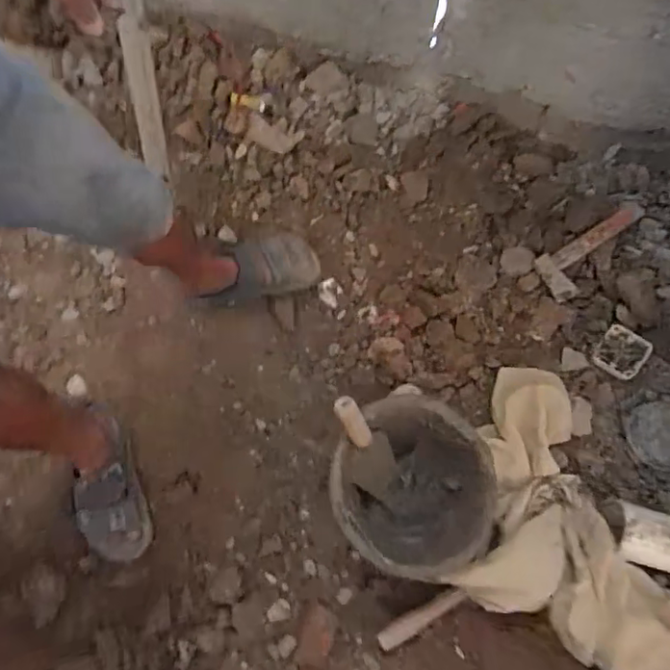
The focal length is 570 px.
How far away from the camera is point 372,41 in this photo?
122.8 cm

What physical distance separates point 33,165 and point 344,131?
95.9cm

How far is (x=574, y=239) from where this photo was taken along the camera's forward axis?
3.949 feet

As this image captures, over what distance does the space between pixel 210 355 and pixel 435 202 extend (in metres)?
0.595

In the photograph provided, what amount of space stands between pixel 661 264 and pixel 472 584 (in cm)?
79.1

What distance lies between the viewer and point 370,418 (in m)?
0.894

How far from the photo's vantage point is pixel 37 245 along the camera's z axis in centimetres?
118.7

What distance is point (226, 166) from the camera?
126.2 cm

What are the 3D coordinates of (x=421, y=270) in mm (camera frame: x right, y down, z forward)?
(183, -138, 1186)

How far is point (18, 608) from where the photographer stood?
0.960m

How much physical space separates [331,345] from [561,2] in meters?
0.765

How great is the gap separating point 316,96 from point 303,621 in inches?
43.99

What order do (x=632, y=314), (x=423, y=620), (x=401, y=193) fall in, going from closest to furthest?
1. (x=423, y=620)
2. (x=632, y=314)
3. (x=401, y=193)

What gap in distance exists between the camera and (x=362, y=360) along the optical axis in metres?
1.085

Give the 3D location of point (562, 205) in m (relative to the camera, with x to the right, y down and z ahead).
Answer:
(0.514, -0.292, 1.250)

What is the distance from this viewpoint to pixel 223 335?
1126 mm

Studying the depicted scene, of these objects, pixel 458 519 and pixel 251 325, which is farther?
pixel 251 325

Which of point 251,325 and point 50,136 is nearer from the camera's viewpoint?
point 50,136

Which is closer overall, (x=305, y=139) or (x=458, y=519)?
(x=458, y=519)

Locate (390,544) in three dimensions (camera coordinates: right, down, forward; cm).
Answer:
(9.1, 33.9, 93.2)

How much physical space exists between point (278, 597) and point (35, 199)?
71.6 cm

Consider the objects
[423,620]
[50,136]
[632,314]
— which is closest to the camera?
[50,136]

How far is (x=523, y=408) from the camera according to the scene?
103.5 cm
